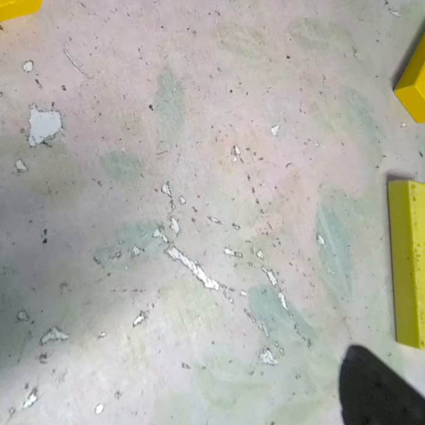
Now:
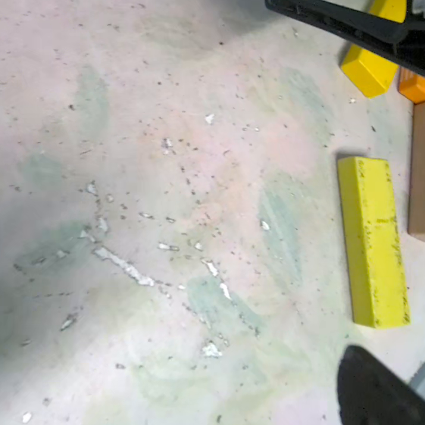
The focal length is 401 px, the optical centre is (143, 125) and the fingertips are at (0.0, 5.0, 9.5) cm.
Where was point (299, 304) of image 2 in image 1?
[349, 319]
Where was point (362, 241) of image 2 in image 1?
[411, 263]
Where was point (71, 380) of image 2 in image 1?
[140, 376]
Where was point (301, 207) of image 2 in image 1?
[353, 225]
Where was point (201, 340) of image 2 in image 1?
[259, 347]
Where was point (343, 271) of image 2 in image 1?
[388, 291]
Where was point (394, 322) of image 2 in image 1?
out of view
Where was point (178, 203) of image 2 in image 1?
[243, 210]
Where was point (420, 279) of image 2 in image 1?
out of view
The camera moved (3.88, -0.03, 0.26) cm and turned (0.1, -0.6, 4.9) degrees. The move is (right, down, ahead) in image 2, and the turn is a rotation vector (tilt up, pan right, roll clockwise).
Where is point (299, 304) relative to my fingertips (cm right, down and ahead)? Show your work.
Same point in image 1: (349, 319)
Lens distortion: small
With the camera's turn undone = (349, 319) rotated by (-0.1, 0.6, -4.9) degrees = (370, 302)
Shift in x = 370 − 299 = 71 px
Pixels from centre = 370 − 143 = 227 px
Depth = (focal length × move right − pixels from centre × move ahead) ÷ shift = (401 × 3.88 − 227 × 0.26) ÷ 71 = (1555.88 − 59.02) ÷ 71 = 1496.86 ÷ 71 = 21.1 cm
Right of the camera ≈ 8.3 cm
Down from the camera ≈ 8.8 cm
Offset = (right, down, depth) − fingertips = (8.3, 8.8, 21.1) − (0.0, 5.0, 9.5) = (8.3, 3.8, 11.6) cm
Is that point where the fingertips would close? no
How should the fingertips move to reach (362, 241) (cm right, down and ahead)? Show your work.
Same point in image 1: (411, 263)
Lens distortion: small
With the camera's turn undone = (411, 263) rotated by (-0.1, 0.6, -4.9) degrees = (428, 241)
Shift in x = 428 − 362 = 66 px
Pixels from centre = 428 − 143 = 285 px
Depth = (focal length × move right − pixels from centre × move ahead) ÷ shift = (401 × 3.88 − 285 × 0.26) ÷ 66 = (1555.88 − 74.1) ÷ 66 = 1481.78 ÷ 66 = 22.5 cm
Right of the camera ≈ 12.3 cm
Down from the camera ≈ 6.1 cm
Offset = (right, down, depth) − fingertips = (12.3, 6.1, 22.5) − (0.0, 5.0, 9.5) = (12.3, 1.1, 13.0) cm
Is that point where the fingertips would close? no
